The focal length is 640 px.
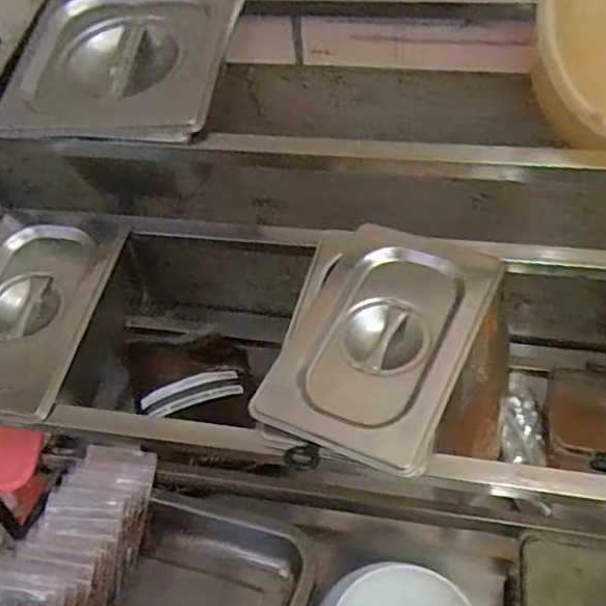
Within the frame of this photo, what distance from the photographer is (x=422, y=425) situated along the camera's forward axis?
0.377 metres

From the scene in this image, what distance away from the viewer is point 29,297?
501 mm

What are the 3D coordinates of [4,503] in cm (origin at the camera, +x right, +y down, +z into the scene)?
(-27.5, 18.5, 59.3)

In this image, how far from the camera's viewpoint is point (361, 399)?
40.2 cm

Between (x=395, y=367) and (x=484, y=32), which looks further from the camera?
(x=484, y=32)

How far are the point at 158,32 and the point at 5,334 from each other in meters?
0.270

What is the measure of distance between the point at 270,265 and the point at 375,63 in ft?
0.905

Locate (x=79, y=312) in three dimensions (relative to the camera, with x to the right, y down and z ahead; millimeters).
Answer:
(-165, 7, 478)

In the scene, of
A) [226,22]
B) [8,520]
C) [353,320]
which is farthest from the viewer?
[8,520]

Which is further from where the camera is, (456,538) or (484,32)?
(456,538)

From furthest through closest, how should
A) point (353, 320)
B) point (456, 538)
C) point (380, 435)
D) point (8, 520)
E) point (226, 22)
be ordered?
1. point (456, 538)
2. point (8, 520)
3. point (226, 22)
4. point (353, 320)
5. point (380, 435)

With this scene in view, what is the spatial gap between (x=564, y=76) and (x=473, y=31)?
0.191 meters

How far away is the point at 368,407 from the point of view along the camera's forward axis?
0.398 m

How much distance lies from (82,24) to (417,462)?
435 mm

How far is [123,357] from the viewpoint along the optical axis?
0.733 metres

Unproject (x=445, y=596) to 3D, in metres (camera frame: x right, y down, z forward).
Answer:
(0.109, 0.225, 0.475)

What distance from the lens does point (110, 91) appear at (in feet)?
1.657

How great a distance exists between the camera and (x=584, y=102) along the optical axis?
37.3 centimetres

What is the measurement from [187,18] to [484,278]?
0.315 m

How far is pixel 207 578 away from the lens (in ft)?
2.260

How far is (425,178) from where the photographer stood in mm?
637

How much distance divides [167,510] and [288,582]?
17.4 cm

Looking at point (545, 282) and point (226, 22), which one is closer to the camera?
point (226, 22)
